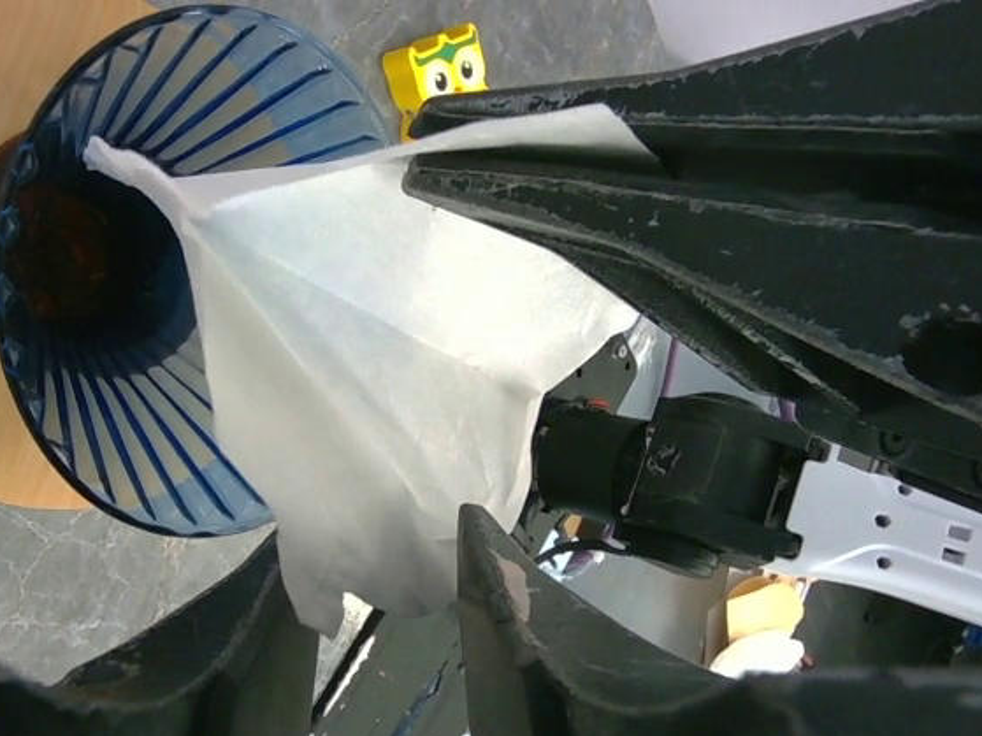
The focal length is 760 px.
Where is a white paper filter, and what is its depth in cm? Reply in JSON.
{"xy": [397, 325], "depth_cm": 12.6}
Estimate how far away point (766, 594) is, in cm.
65.2
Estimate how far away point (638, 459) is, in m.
0.398
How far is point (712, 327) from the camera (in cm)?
12.4
